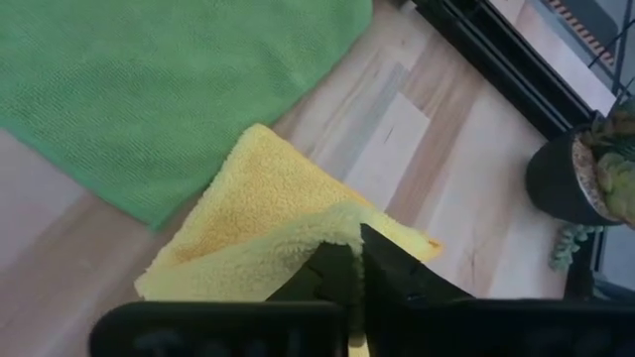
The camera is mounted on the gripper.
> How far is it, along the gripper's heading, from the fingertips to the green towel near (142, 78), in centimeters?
Approximately 12.6cm.
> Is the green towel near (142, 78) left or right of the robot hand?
Left.
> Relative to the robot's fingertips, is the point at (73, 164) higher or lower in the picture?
Higher.
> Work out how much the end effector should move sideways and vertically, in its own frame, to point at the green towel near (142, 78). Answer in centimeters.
12.8cm to the left / 4.4cm up.
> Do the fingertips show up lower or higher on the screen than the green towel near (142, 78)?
Lower.
